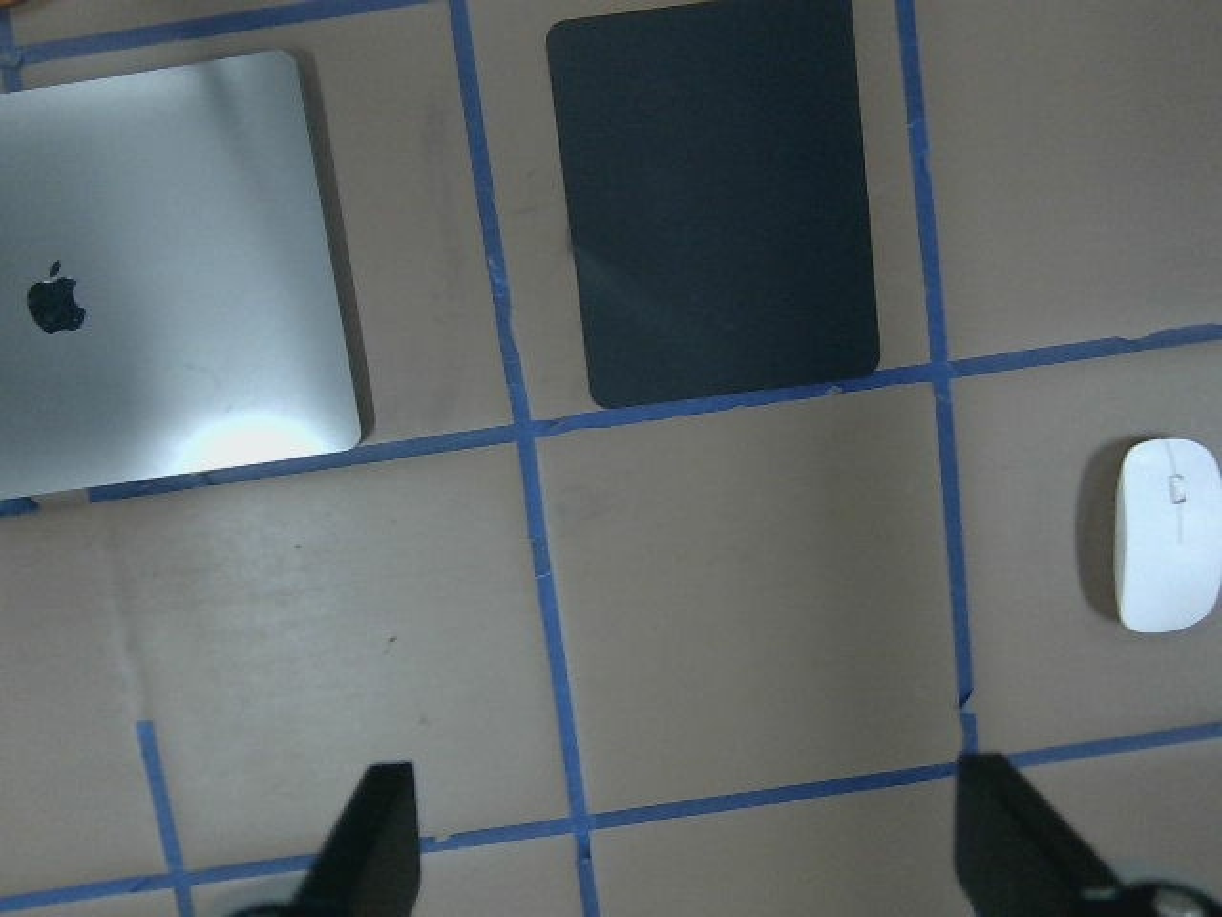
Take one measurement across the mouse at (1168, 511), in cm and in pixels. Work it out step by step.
True span ≈ 11.4 cm
Edge pixels: (1168, 438), (1168, 631)
Apparent span = 631 − 438 = 193 px
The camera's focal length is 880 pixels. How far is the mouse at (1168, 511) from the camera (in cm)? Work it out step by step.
Distance = focal length × true span ÷ apparent span = 880 × 11.4 ÷ 193 = 52.0 cm
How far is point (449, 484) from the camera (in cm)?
50.6
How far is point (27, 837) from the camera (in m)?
0.53
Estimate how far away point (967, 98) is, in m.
0.48
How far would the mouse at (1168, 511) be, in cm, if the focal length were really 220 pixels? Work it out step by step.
Distance = focal length × true span ÷ apparent span = 220 × 11.4 ÷ 193 = 13.0 cm
